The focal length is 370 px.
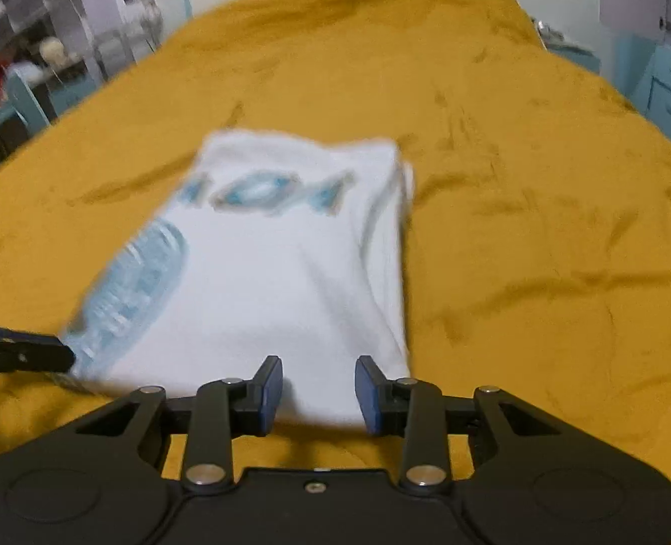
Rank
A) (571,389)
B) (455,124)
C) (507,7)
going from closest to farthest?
(571,389), (455,124), (507,7)

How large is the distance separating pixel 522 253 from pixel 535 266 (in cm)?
1.5

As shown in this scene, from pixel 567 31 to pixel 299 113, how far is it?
1806 millimetres

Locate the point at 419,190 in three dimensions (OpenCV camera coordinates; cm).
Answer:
(7.1, -6.9, 30.2)

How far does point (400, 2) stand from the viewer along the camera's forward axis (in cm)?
115.6

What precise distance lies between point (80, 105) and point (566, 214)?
1302mm

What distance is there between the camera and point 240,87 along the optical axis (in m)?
0.69

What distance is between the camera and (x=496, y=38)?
2.841ft

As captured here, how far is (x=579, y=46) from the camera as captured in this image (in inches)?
44.61

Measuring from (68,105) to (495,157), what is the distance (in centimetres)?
216.7

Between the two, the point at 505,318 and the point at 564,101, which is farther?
the point at 564,101

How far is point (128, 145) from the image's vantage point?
21.75 inches

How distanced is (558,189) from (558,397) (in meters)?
0.20

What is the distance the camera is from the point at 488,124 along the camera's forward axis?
39.7 cm

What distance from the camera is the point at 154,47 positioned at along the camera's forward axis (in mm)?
1560

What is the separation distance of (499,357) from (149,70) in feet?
4.61

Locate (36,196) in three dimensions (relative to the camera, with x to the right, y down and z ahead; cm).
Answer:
(-51.6, -13.7, 48.3)

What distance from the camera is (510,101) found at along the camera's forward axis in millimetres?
456

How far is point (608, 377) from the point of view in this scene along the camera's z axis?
157mm

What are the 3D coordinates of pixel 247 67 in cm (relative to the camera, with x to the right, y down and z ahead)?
(-22.6, -54.6, 86.2)

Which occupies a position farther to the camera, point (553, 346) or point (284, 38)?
point (284, 38)

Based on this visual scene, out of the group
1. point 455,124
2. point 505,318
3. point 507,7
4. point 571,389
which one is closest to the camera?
point 571,389
